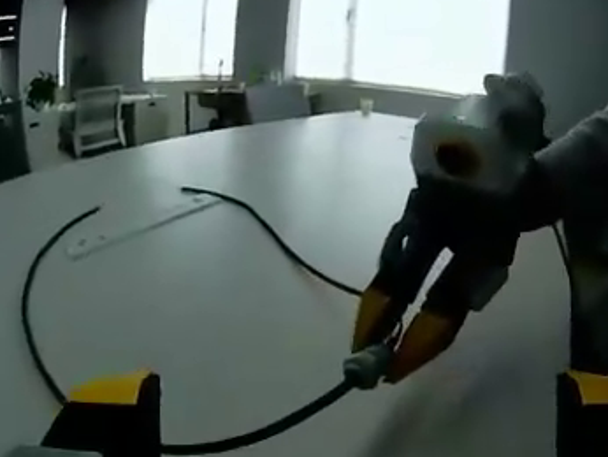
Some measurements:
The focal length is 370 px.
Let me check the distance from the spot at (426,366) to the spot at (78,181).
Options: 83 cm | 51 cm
83 cm

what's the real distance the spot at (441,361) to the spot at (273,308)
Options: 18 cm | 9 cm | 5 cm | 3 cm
18 cm

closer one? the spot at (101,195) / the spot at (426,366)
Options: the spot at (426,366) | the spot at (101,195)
the spot at (426,366)

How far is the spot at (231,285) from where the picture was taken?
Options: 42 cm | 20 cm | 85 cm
42 cm

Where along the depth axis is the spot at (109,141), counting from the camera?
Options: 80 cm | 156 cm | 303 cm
303 cm

